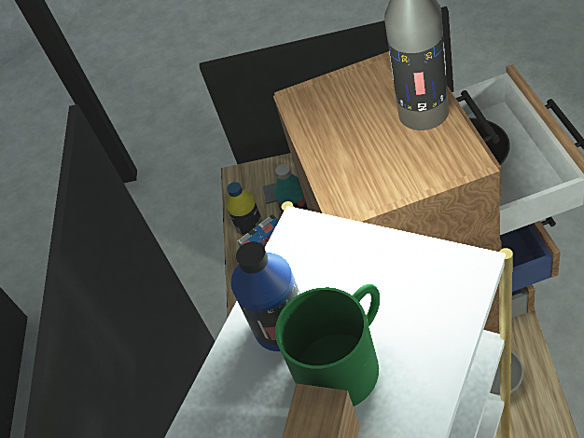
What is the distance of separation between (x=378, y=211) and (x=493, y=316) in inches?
16.56

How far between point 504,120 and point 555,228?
4.470 feet

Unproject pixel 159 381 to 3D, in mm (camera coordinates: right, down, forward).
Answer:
(-316, 387, 1855)

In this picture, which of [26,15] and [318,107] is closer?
[318,107]

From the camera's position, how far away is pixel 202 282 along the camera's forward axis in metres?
2.80

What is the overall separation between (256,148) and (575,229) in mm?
1168

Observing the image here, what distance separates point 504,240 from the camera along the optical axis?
144.6cm

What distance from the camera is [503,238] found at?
145.0 cm

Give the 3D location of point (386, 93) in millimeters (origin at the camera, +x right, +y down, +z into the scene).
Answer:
(149, -198, 1231)

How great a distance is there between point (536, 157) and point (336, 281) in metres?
0.58

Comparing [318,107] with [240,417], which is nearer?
[240,417]

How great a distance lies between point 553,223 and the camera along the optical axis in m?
1.40

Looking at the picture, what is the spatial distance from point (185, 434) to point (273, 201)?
0.98 meters

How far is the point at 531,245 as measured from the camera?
140.2cm

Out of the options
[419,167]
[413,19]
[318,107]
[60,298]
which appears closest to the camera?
[413,19]

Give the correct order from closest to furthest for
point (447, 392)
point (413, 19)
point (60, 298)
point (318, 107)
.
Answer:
point (447, 392), point (413, 19), point (318, 107), point (60, 298)

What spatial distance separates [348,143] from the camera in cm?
118.1

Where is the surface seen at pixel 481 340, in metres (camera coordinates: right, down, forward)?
(0.249, 0.160, 1.023)

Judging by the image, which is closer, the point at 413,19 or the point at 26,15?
the point at 413,19

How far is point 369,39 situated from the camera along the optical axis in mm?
1894

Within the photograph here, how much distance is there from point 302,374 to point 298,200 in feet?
2.86

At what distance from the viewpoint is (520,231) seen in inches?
56.61

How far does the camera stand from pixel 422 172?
43.93 inches
